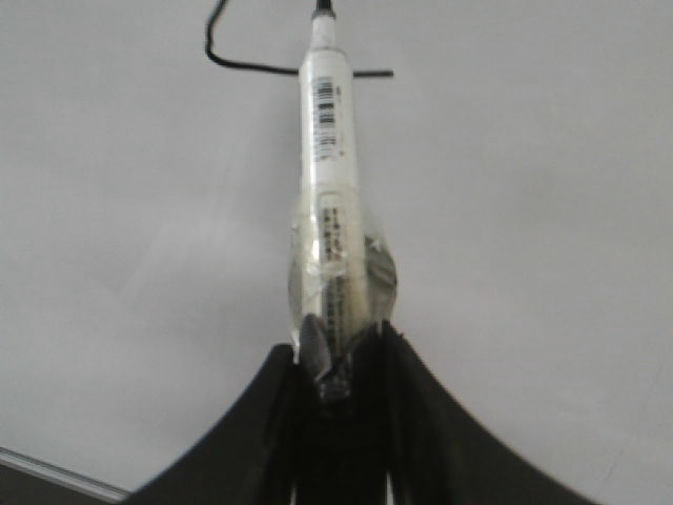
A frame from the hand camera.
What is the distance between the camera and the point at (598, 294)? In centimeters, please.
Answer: 20.7
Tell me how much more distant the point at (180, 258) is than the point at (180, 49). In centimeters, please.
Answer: 4.5
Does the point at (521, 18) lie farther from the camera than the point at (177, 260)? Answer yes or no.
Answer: no
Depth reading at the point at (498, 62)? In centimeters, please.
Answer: 17.8
